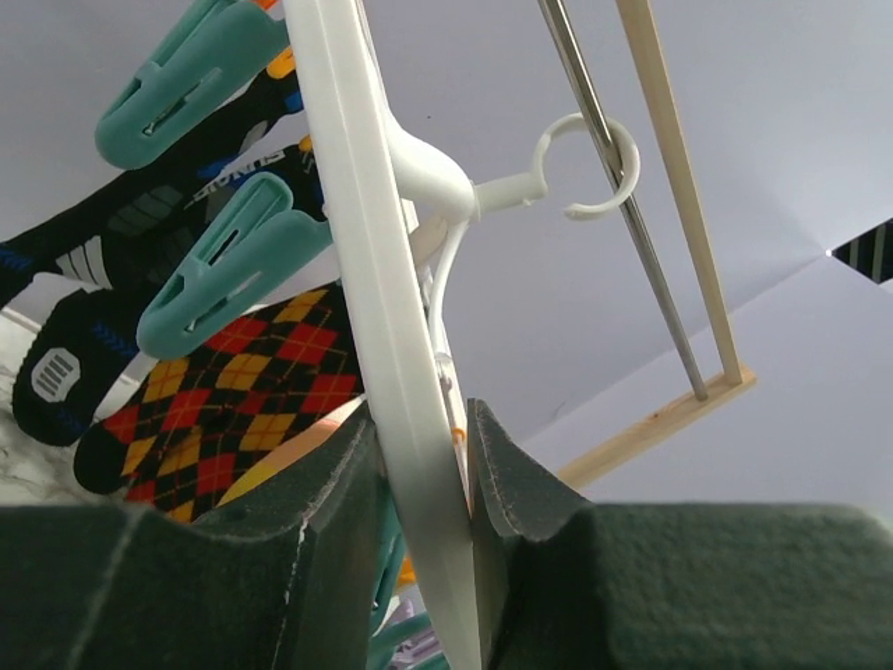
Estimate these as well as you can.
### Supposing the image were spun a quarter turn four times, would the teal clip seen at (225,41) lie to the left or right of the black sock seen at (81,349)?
Right.

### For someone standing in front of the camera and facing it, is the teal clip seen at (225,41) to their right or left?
Right.

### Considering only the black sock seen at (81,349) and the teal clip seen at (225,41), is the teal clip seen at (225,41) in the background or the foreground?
The foreground.

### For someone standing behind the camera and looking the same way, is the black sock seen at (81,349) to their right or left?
Left.

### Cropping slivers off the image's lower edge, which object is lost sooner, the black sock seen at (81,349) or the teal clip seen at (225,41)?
The black sock.

